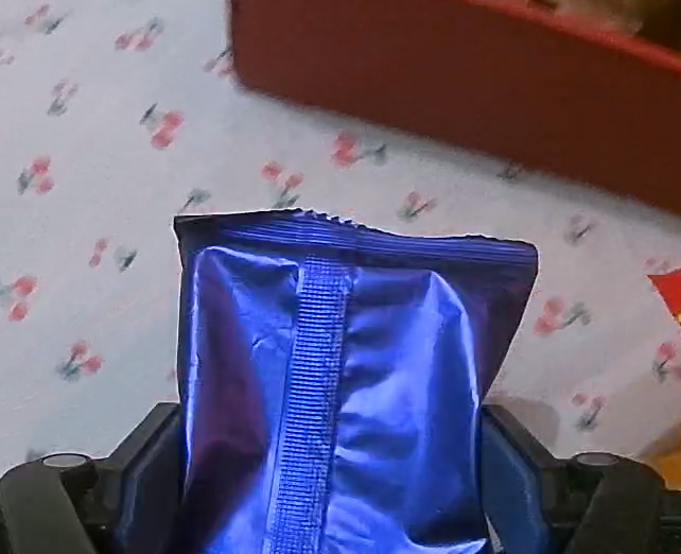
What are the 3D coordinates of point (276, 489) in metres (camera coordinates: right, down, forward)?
(-0.012, 0.039, 0.140)

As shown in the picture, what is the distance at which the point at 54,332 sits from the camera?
22.4 cm

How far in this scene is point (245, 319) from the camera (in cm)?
15.1

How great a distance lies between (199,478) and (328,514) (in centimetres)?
2.5

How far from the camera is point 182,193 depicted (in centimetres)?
25.0

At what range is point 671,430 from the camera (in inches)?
9.14

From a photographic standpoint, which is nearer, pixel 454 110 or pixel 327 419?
pixel 327 419

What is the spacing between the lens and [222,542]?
138mm

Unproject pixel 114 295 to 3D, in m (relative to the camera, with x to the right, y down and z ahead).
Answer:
(-0.068, 0.006, 0.232)

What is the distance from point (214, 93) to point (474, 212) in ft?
0.322

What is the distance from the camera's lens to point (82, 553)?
0.260 ft

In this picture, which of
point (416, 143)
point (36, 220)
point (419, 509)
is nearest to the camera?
point (419, 509)

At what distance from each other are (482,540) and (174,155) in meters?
0.168

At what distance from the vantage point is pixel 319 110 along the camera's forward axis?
27.0cm

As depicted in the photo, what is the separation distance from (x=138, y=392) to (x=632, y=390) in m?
0.151

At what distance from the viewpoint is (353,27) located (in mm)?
230

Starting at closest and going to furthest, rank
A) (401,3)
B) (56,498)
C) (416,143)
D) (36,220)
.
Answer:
(56,498) → (401,3) → (36,220) → (416,143)

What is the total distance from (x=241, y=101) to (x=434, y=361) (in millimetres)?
151

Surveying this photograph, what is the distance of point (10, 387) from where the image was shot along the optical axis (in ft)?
0.705

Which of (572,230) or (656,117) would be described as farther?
(572,230)

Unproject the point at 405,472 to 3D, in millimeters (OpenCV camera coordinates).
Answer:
(12, 36, 141)

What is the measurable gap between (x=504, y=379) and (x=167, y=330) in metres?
0.101
